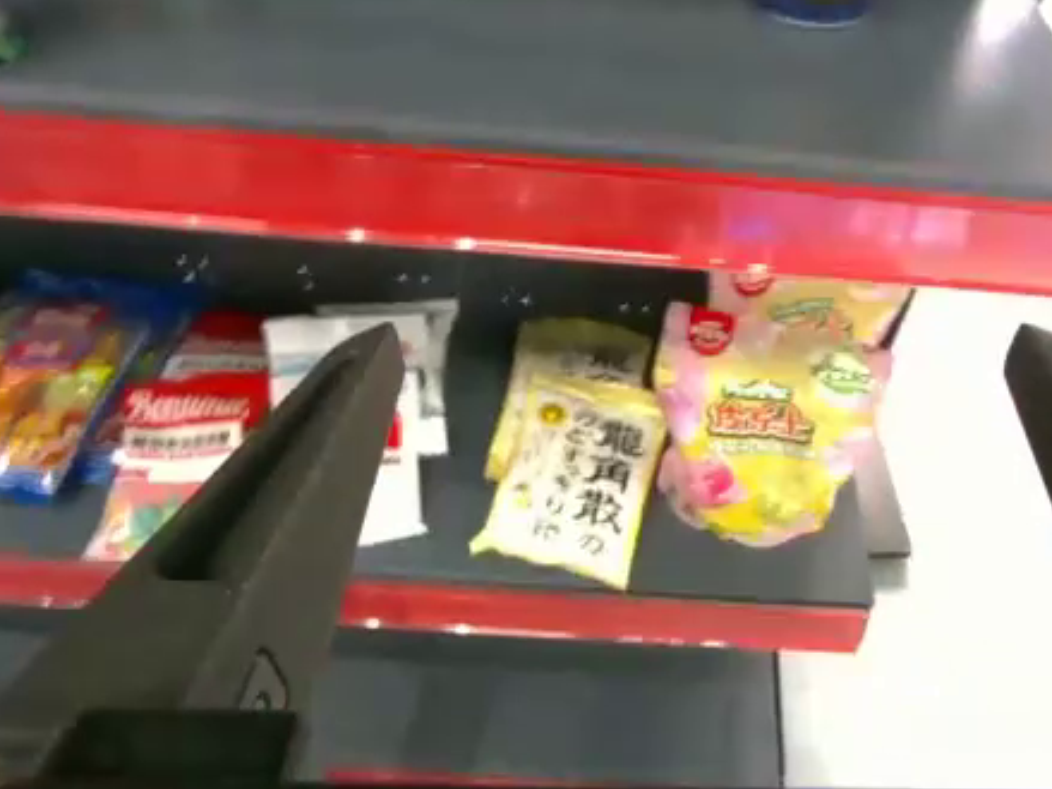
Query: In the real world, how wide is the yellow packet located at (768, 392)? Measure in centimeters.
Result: 15.3
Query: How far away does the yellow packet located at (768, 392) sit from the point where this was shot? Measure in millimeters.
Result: 592
